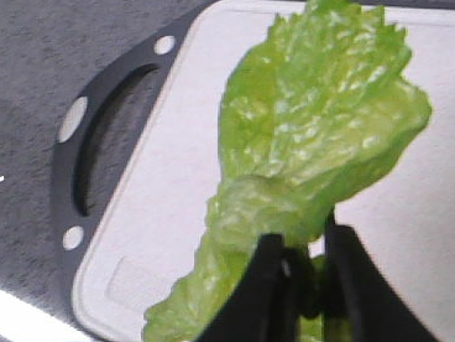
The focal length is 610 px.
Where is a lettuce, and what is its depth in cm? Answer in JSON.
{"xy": [322, 113], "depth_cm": 13.1}
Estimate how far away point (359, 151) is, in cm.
12.5
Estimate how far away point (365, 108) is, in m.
0.127
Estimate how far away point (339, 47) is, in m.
0.134
